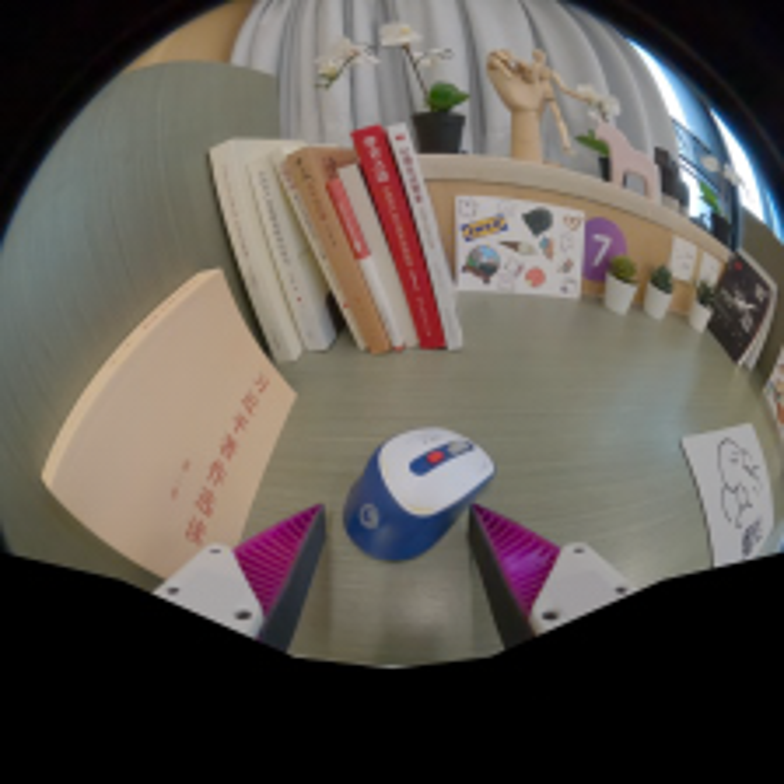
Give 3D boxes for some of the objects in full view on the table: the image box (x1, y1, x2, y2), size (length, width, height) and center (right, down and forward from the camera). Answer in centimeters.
- blue and white mouse: [343, 427, 494, 560], [10.0, 6.0, 4.2], [1.7, 6.6, 19.1] cm

